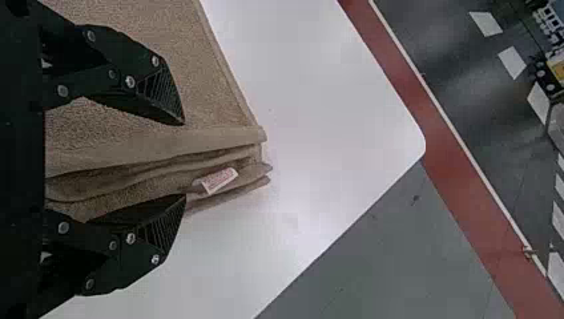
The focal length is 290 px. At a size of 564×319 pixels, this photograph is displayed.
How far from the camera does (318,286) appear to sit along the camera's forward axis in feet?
4.042

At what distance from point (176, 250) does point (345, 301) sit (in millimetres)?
1262

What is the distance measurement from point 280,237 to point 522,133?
16.621 feet

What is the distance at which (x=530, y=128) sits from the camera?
4.414 meters

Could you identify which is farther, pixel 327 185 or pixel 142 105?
pixel 327 185

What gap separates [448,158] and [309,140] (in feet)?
8.215

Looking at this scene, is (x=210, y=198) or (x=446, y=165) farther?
(x=446, y=165)

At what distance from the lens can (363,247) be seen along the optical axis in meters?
1.461

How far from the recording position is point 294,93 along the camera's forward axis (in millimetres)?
339

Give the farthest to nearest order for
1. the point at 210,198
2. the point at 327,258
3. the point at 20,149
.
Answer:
the point at 327,258
the point at 210,198
the point at 20,149

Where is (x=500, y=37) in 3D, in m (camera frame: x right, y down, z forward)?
(4.573, -2.570, 6.099)

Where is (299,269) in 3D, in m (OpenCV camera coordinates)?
(0.012, 0.097, 0.251)

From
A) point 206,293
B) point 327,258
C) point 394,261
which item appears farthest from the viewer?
point 394,261

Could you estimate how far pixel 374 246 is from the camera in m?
1.508

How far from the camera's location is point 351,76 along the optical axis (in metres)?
0.427

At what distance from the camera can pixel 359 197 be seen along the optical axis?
331 mm

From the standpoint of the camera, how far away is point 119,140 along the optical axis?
0.205 m

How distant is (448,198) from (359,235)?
1086 mm

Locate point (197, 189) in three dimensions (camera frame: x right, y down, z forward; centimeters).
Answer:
(-6.8, 2.4, 22.1)

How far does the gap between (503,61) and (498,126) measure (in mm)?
2670

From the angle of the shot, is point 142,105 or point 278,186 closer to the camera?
point 142,105

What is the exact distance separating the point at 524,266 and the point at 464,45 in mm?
3267

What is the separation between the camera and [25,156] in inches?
3.84
